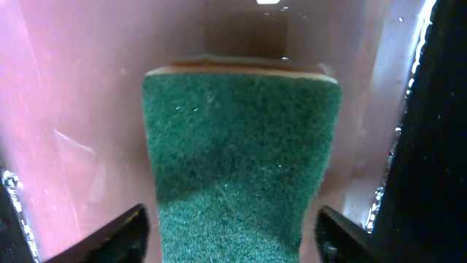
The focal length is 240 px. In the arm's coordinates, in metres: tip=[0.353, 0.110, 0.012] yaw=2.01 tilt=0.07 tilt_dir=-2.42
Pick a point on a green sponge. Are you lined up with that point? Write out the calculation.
Green sponge: at (241, 126)
Where the gripper would land: (230, 217)
Offset right in the picture: about 0.003 m
Offset up in the picture: about 0.043 m
Picture right, in the arm's axes = (cos(yaw), sin(yaw)) = (cos(2.01), sin(2.01)) = (-0.425, 0.905)
Picture up, in the arm's axes = (-sin(yaw), cos(yaw)) = (-0.905, -0.425)
Move = offset right * picture right + offset up * picture up = 0.003 * (-0.425, 0.905) + 0.043 * (-0.905, -0.425) = (-0.040, -0.016) m
Goal = tip + move = (0.353, 0.110) + (-0.040, -0.016) = (0.313, 0.094) m
Distance to move = sqrt((-0.040)^2 + (-0.016)^2) = 0.043 m
Lined up (within 0.02 m)? 0.043 >= 0.02, so no
